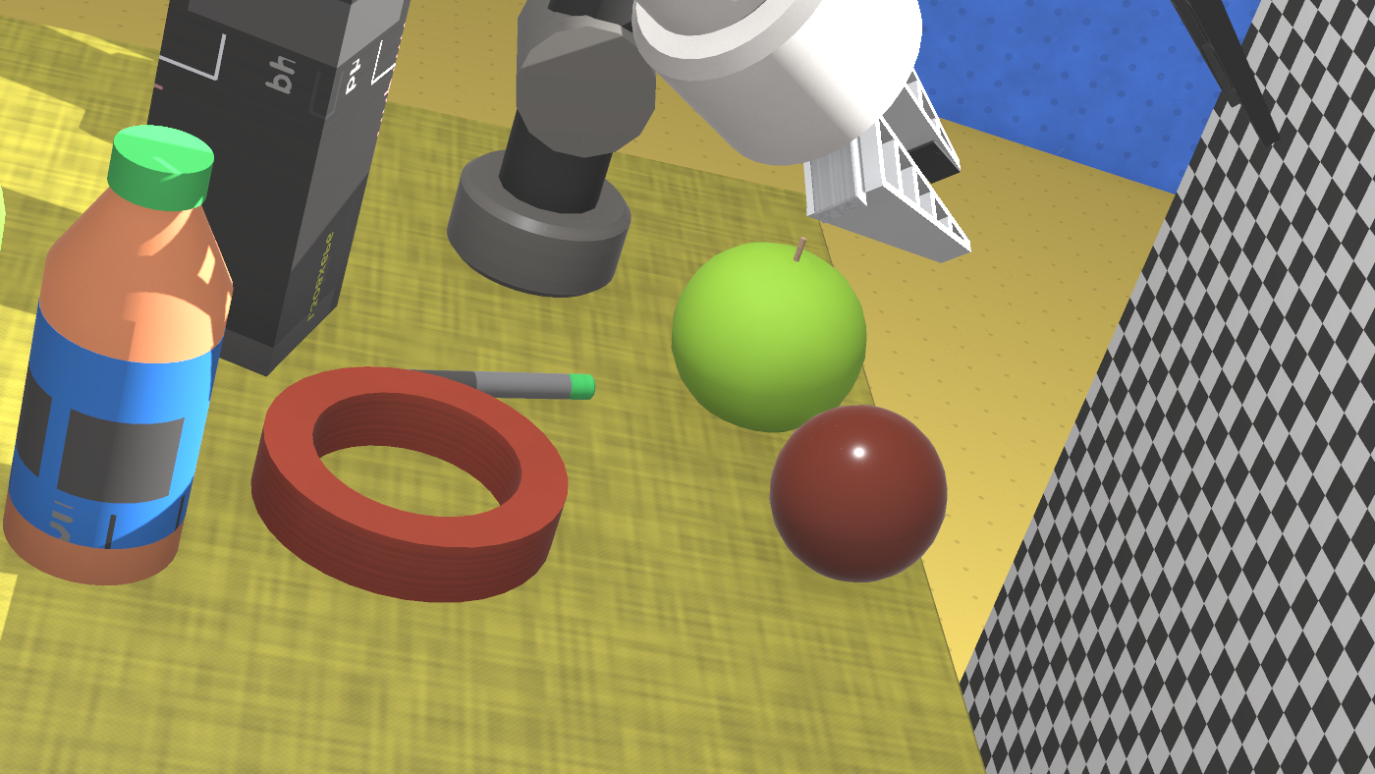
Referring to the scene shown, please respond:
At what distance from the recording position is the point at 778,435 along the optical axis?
3.075ft

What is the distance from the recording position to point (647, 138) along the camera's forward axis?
9.463 feet

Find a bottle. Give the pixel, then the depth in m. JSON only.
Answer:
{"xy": [121, 369], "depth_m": 0.690}

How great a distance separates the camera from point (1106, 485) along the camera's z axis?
3.932 feet

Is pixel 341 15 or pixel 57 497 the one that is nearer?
pixel 57 497

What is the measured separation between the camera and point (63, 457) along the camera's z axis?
707 mm

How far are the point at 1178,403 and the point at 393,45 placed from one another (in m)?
0.473

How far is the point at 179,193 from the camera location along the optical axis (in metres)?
0.677

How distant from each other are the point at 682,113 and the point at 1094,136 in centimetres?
63.1

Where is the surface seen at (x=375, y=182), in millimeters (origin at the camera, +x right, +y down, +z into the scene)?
(-142, -93, 1027)

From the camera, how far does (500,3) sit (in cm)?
312.6

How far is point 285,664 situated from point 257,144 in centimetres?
20.3

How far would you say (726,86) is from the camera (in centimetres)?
60.0

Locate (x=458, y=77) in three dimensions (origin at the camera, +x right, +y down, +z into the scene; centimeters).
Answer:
(-29.2, -39.4, 287.6)

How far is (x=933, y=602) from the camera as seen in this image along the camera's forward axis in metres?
0.865

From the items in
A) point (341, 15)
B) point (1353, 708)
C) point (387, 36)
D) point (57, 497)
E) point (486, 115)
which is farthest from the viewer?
point (486, 115)

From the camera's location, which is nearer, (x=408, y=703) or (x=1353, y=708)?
(x=408, y=703)

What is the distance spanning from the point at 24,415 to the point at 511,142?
31.2cm
